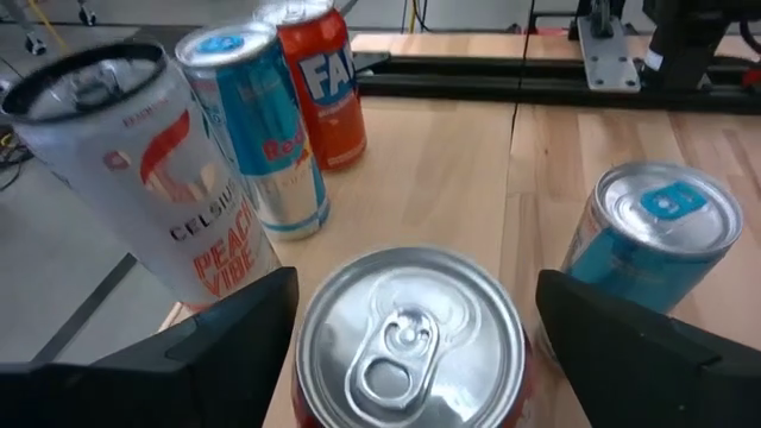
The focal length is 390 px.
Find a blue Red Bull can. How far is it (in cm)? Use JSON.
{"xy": [268, 131], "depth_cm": 21.1}
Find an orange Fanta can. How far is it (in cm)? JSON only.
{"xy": [321, 88], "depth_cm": 26.4}
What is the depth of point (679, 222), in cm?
15.0
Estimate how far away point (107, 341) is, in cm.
125.5
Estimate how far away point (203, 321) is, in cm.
7.2
